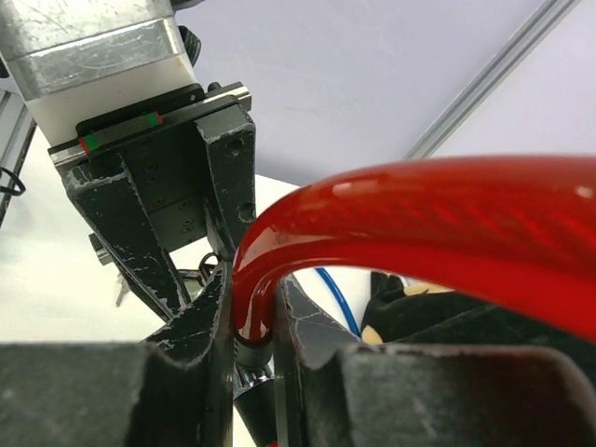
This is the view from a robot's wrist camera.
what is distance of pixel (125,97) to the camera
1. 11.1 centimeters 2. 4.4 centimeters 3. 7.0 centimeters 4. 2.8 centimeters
1
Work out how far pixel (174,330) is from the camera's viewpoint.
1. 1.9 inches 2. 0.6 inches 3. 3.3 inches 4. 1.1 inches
3
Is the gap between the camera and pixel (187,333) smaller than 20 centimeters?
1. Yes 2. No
1
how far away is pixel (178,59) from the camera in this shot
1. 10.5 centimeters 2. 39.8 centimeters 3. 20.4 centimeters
1
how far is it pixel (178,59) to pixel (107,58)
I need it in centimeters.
1.9 centimeters
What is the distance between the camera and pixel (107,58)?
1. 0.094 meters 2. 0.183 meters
1
